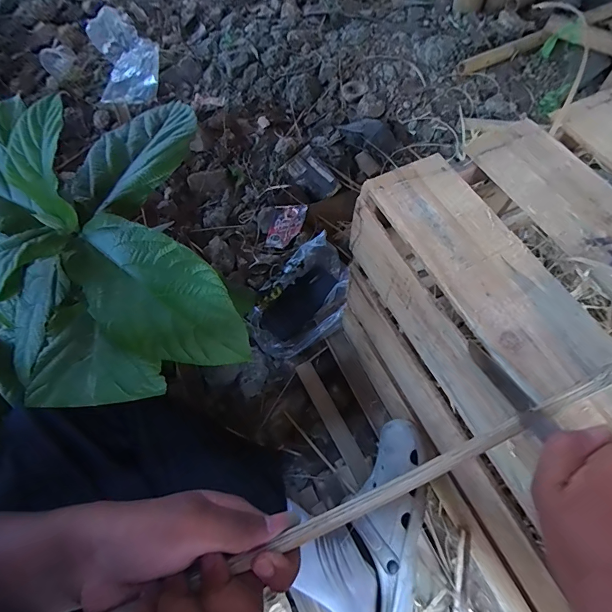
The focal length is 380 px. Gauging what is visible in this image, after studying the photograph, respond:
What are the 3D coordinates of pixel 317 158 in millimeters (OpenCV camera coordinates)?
(28, -352, 896)

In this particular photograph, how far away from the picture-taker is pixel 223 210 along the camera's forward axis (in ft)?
2.851

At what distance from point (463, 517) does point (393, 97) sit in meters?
0.942

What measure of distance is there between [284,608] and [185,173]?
2.868 ft

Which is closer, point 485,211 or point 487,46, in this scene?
point 485,211

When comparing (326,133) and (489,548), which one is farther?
(326,133)

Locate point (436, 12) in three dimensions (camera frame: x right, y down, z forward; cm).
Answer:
(37.4, -84.0, 107.1)

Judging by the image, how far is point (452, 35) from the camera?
1.014m

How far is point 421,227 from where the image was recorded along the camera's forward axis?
1.208 feet

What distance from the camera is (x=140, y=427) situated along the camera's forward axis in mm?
636

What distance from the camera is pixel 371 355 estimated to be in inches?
23.89

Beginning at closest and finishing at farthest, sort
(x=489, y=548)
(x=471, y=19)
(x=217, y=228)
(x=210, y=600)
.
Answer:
(x=210, y=600) < (x=489, y=548) < (x=217, y=228) < (x=471, y=19)

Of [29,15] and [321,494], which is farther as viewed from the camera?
[29,15]

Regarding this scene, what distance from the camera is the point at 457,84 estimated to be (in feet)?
3.219

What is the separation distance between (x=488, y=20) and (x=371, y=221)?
1.026 m

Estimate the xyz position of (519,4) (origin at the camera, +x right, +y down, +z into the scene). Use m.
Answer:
(0.583, -0.824, 1.023)

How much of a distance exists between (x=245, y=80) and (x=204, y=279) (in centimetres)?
82.2

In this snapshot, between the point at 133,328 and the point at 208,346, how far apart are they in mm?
78

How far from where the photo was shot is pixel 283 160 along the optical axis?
0.892 meters

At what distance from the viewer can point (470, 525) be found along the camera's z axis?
49.8 cm

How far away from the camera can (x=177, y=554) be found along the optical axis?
0.710 ft

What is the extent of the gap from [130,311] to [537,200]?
418mm

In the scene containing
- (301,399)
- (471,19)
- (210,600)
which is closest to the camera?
(210,600)
